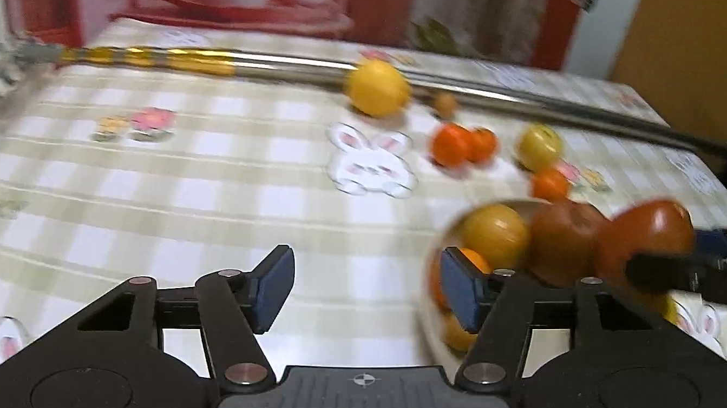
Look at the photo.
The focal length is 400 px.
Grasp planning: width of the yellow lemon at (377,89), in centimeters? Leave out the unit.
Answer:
6
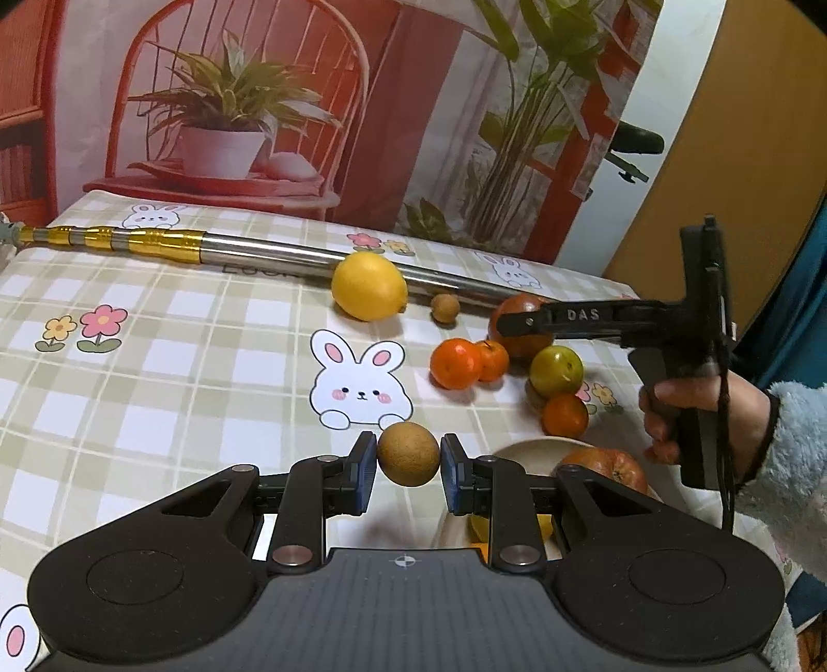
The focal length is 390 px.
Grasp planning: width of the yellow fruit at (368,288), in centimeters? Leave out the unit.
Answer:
6
